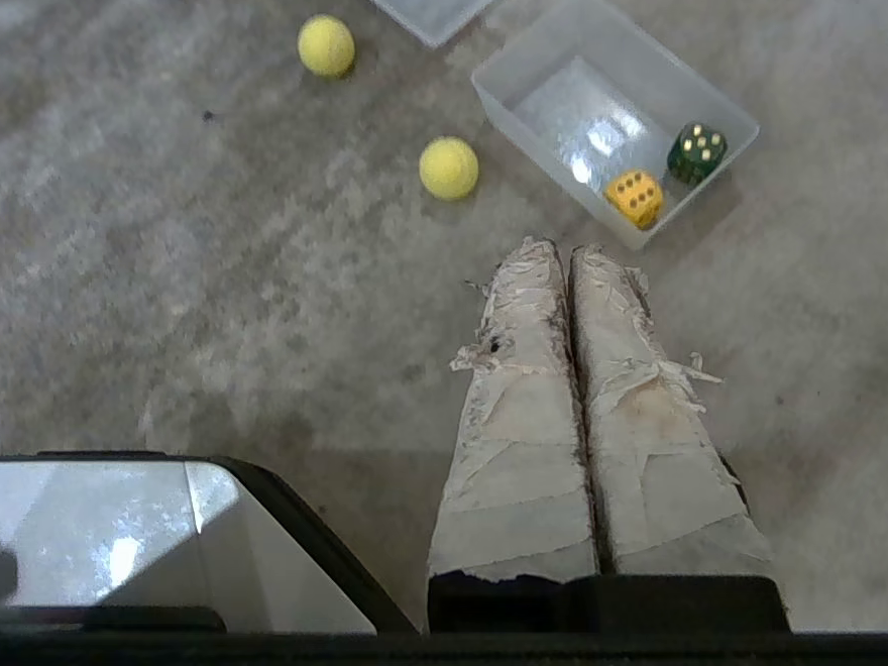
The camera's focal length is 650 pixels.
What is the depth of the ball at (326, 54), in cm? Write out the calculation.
Actual span ≈ 6.8 cm
Opposite edges: (326, 15), (326, 76)
Apparent span = 76 - 15 = 61 px
Distance = focal length · actual span / apparent span = 650 · 6.8 / 61 = 72.5 cm
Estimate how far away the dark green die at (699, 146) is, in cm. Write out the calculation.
Actual span ≈ 6.1 cm
Opposite edges: (682, 180), (710, 128)
Apparent span = √((710 - 682)² + (180 - 128)²) = 59 px
Distance = focal length · actual span / apparent span = 650 · 6.1 / 59 = 67.2 cm
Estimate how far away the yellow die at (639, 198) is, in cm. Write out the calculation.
Actual span ≈ 5.7 cm
Opposite edges: (618, 177), (657, 215)
Apparent span = √((657 - 618)² + (215 - 177)²) = 54 px
Distance = focal length · actual span / apparent span = 650 · 5.7 / 54 = 68.6 cm
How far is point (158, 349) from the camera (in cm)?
71.6
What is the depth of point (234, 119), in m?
0.793
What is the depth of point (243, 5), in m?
0.844
